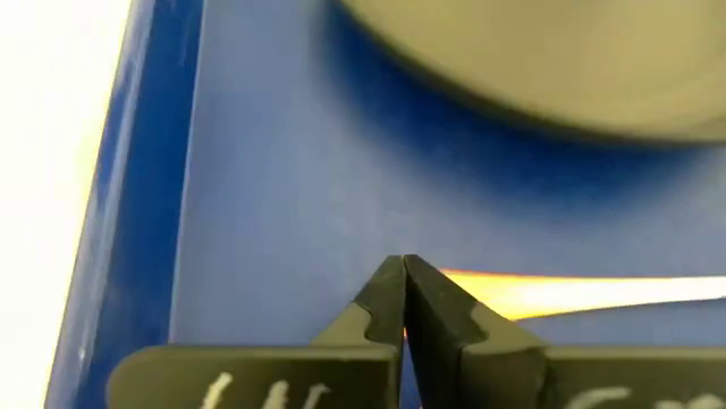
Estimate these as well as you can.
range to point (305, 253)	13 cm.
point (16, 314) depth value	12 cm.
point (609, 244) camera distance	14 cm.
